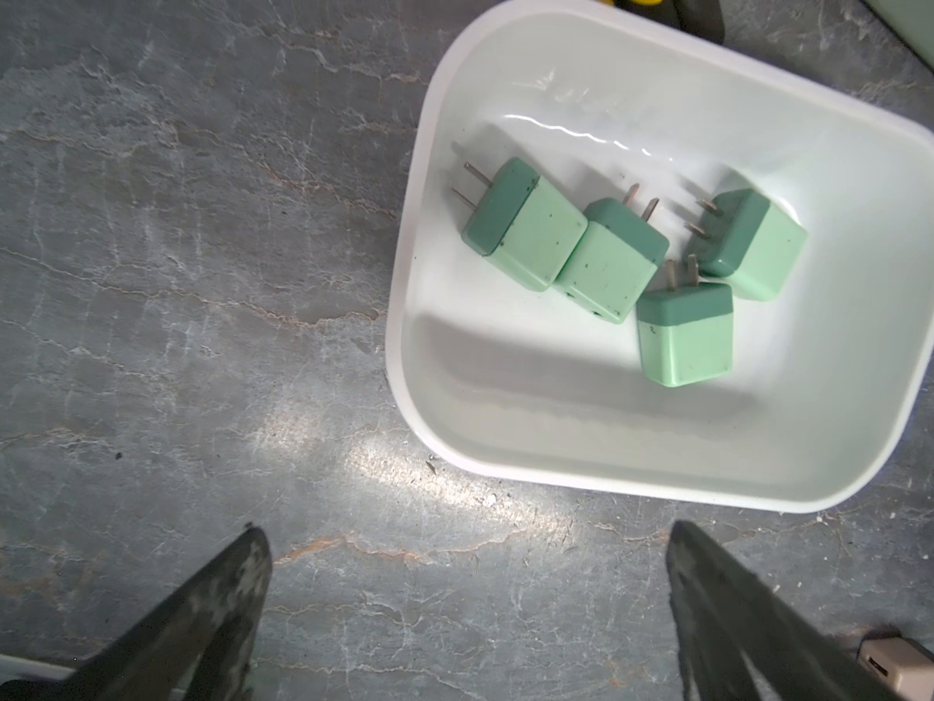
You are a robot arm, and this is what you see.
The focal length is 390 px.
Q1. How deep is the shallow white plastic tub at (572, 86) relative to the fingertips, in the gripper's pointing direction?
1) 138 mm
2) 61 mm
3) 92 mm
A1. 1)

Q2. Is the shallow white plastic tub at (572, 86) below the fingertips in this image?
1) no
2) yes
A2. 1)

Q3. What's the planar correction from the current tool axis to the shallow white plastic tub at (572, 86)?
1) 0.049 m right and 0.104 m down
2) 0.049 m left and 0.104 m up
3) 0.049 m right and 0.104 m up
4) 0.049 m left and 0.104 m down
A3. 3)

